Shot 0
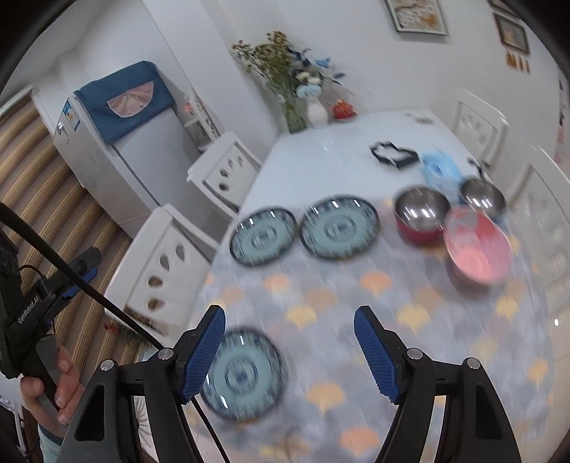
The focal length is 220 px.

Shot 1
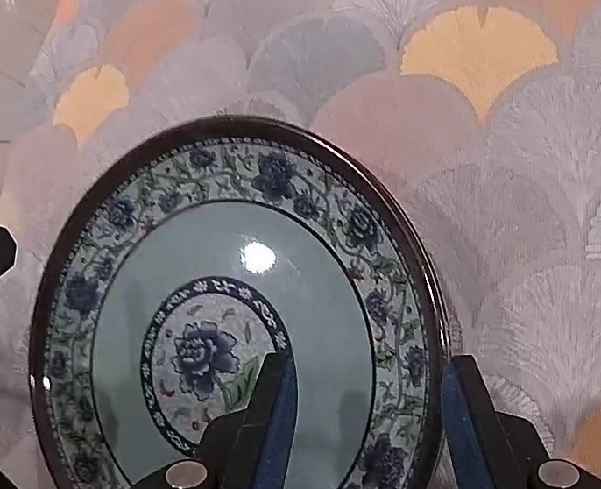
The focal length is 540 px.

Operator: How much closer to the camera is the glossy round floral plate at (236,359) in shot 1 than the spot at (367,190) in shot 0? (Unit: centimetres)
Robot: 34.0 centimeters
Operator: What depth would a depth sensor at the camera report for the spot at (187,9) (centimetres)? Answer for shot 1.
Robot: Roughly 24.7 centimeters
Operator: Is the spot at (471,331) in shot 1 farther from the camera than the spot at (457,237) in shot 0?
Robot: No
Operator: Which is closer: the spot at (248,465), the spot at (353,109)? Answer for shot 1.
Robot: The spot at (248,465)
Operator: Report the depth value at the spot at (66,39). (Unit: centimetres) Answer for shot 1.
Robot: Roughly 28.4 centimeters
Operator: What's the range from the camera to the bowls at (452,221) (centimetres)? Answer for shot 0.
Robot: Roughly 29.9 centimeters
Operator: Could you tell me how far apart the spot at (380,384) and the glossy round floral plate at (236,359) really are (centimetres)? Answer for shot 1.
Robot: Roughly 5.6 centimeters
